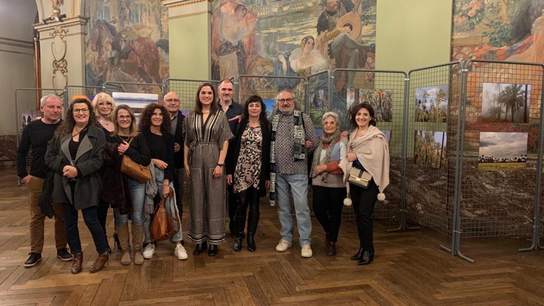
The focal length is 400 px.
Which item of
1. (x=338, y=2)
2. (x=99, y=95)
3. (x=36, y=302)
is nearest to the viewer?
(x=36, y=302)

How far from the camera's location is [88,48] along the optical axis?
1161cm

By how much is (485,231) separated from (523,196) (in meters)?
0.94

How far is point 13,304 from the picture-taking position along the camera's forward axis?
3.29 metres

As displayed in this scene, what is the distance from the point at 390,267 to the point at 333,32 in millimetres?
4388

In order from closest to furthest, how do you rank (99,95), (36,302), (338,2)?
(36,302)
(99,95)
(338,2)

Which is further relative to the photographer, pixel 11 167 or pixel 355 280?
pixel 11 167

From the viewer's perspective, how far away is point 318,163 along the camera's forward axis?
4445 mm

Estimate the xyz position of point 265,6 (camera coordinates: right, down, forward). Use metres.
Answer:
(-0.12, -2.95, 8.00)

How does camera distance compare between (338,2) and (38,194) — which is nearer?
(38,194)

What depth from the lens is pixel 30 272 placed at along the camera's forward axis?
13.1 feet

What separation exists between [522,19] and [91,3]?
35.5 ft

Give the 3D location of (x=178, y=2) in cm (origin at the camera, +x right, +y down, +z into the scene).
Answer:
(-219, -355, 933)

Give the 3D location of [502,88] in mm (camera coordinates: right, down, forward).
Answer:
(2585, -727, 4449)

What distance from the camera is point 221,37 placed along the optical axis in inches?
349

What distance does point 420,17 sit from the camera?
591cm

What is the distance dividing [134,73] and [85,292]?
8.06 m

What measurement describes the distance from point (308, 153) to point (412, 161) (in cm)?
227

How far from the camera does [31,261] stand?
4.15 metres

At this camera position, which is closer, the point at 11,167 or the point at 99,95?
the point at 99,95

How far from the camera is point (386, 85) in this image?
21.2ft

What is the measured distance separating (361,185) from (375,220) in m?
2.33

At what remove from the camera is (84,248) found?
4773mm
